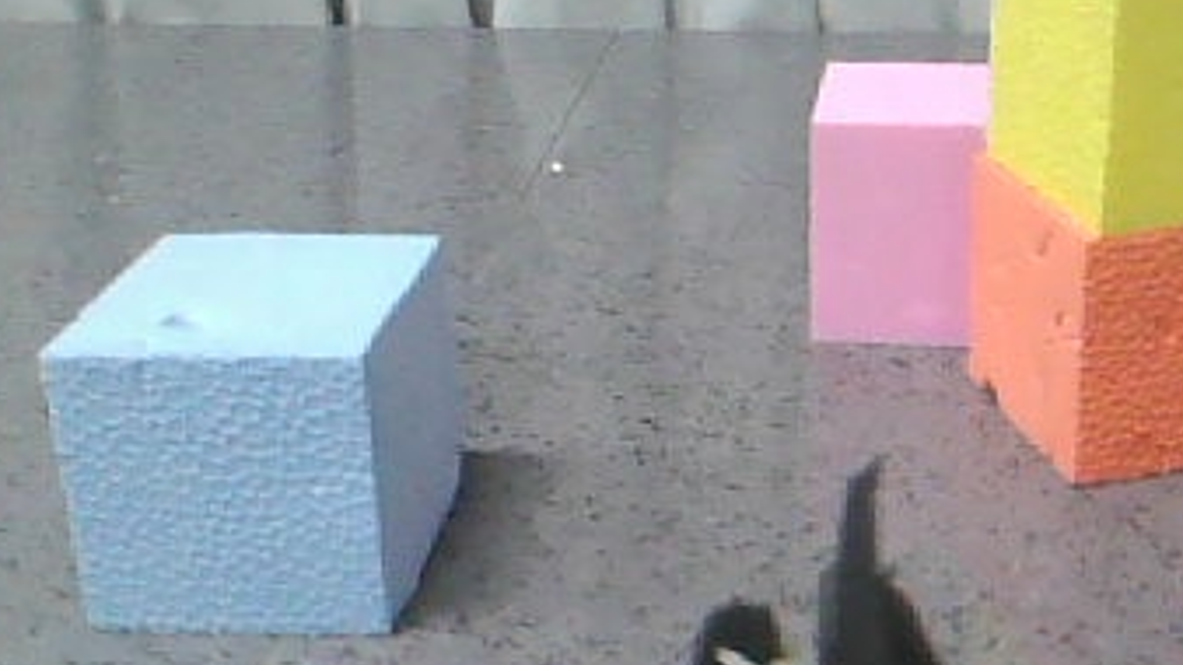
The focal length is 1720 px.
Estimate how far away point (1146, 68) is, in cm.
35.4
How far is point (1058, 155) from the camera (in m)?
0.380
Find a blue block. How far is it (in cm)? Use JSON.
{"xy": [257, 400], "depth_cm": 31.7}
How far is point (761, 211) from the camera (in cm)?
55.8
